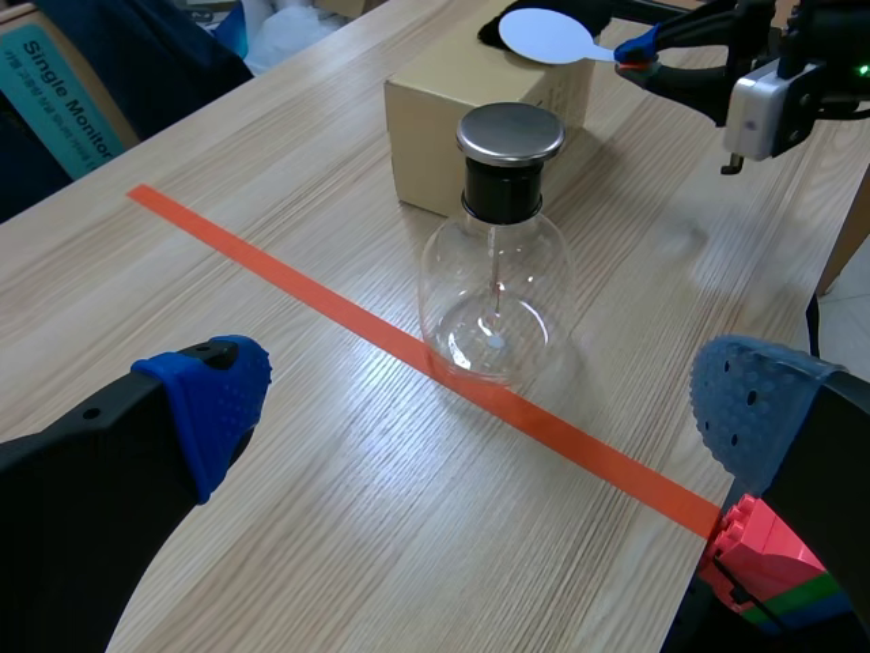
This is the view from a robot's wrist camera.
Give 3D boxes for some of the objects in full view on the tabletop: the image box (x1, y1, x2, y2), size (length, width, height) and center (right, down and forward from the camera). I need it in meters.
- glass carafe: [419, 103, 574, 384]; [0.095, 0.054, 0.152]; [0.037, -0.034, 0.295] m

